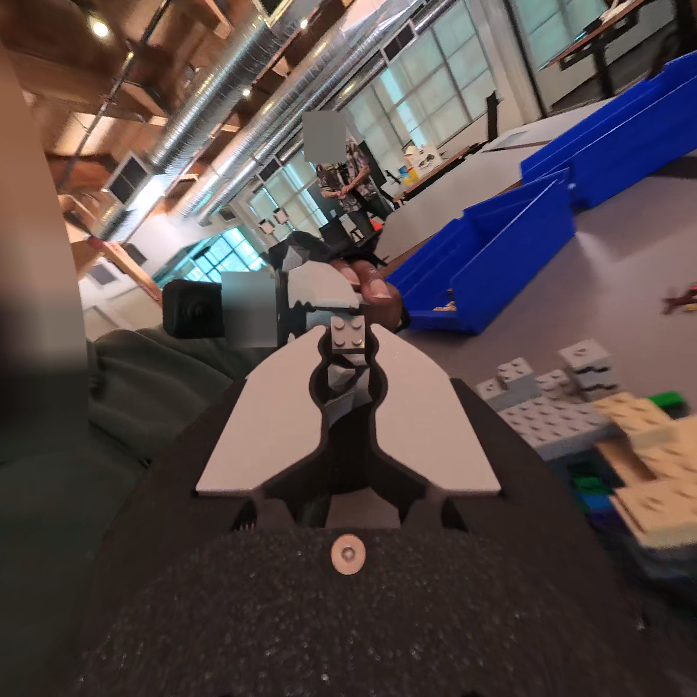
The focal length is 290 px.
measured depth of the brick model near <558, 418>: 0.16 metres
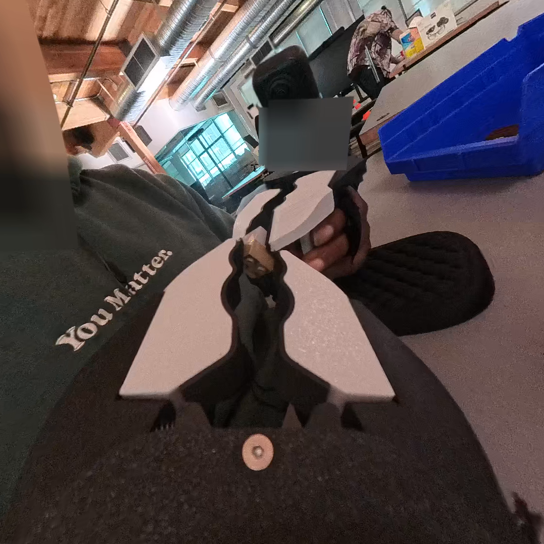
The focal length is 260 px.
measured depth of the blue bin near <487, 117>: 0.46 metres
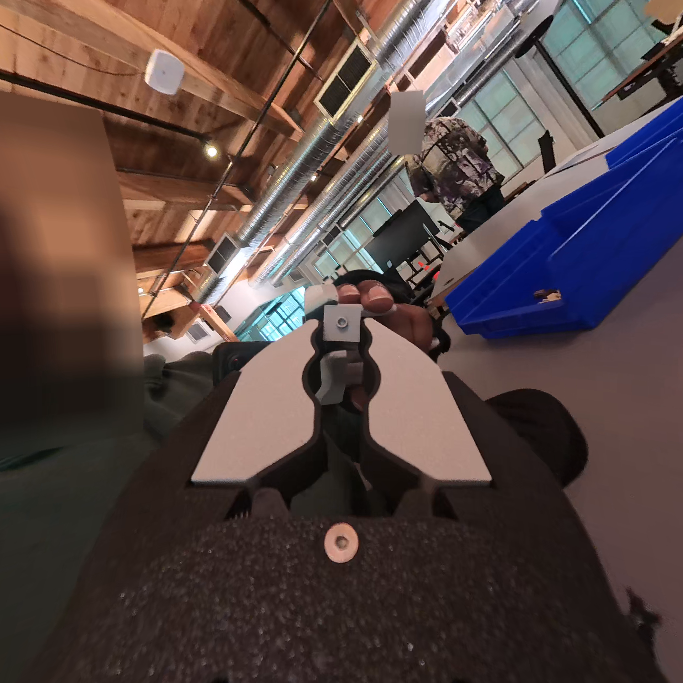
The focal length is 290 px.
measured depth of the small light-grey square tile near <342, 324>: 0.12 metres
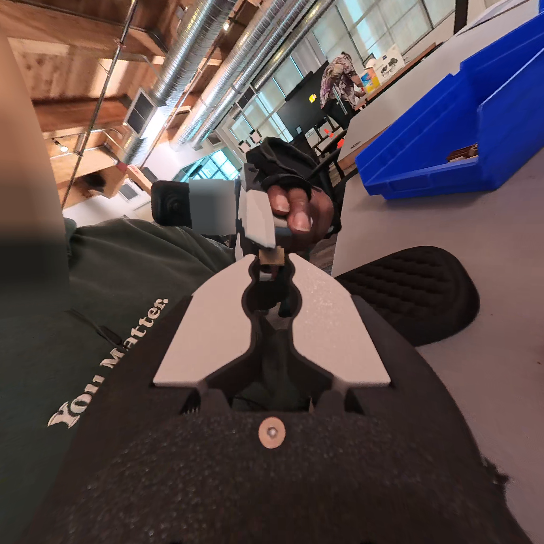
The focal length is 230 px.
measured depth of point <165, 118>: 3.81 metres
